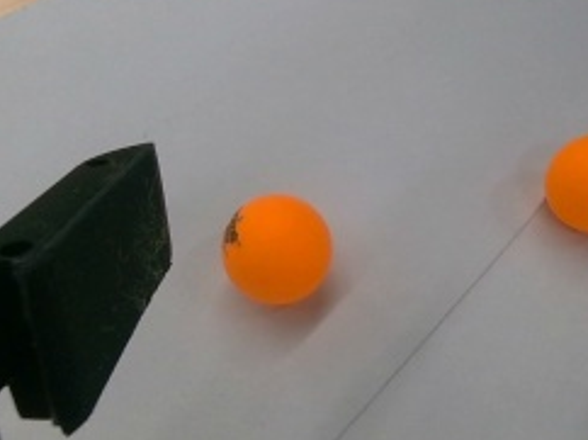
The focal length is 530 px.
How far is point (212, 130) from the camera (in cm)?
25.3
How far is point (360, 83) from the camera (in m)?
0.274
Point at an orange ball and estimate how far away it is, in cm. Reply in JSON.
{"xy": [275, 246], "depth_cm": 17.8}
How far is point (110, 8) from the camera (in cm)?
30.8
